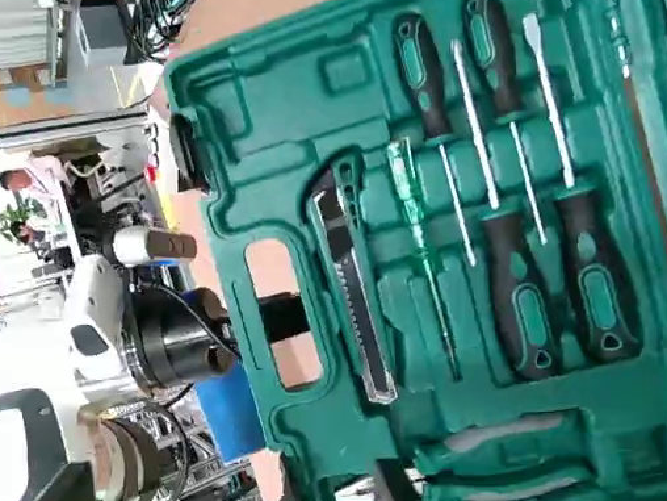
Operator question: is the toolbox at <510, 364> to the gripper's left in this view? no
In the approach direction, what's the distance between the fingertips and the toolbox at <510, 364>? 0.147 m
